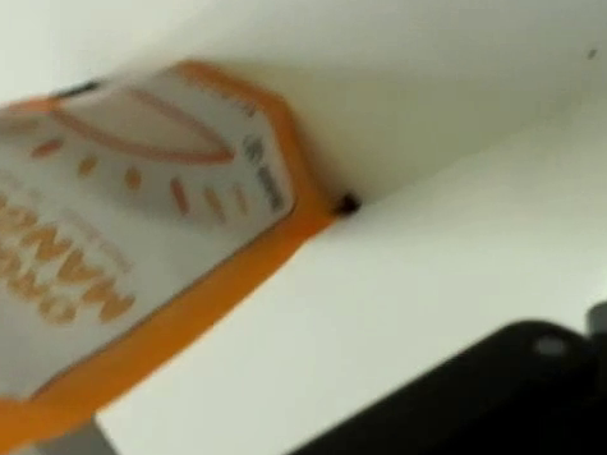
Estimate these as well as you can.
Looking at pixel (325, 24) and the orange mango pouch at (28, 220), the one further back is pixel (325, 24).
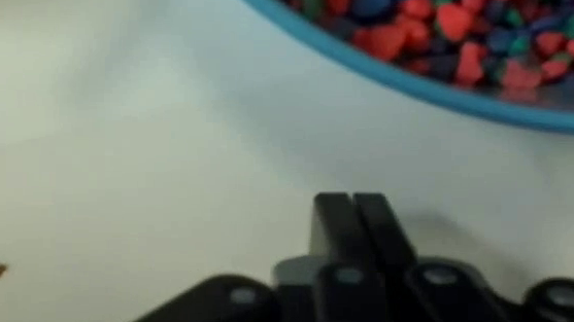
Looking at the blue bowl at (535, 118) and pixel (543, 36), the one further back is pixel (543, 36).
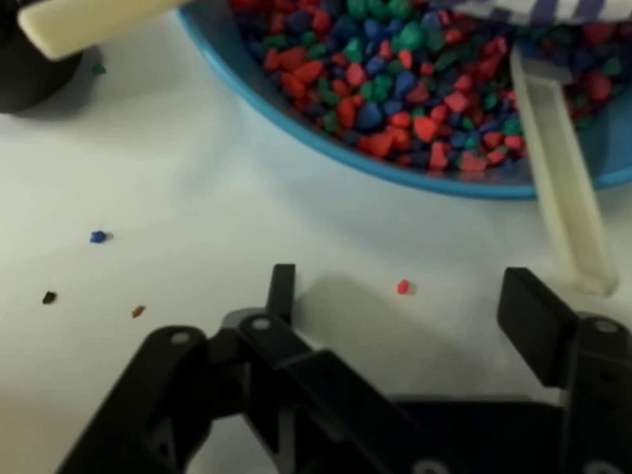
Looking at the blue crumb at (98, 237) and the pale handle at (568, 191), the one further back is the blue crumb.
